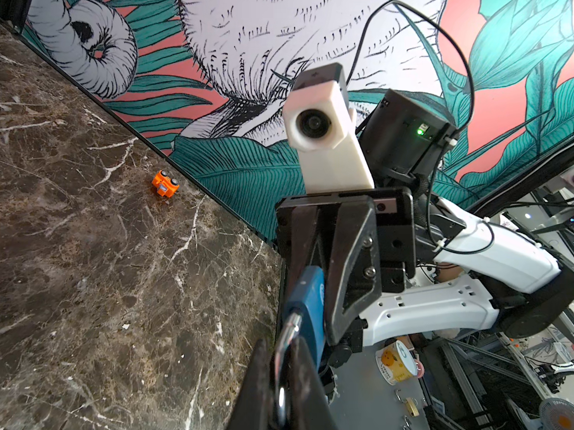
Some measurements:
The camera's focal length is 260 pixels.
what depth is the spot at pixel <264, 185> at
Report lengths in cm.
65.8 centimeters

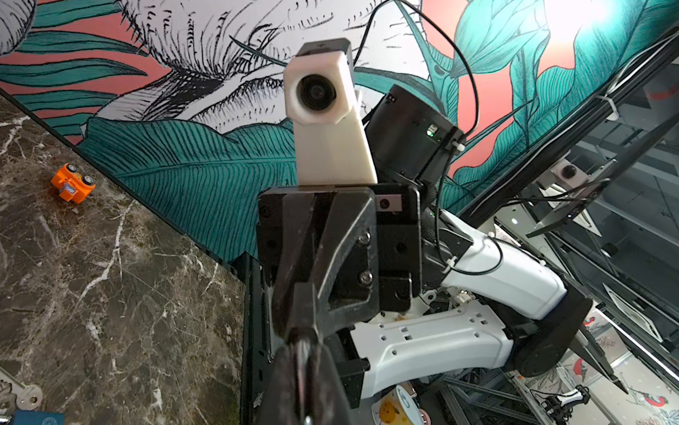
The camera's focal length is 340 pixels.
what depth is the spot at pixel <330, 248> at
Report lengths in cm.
16.0 centimeters

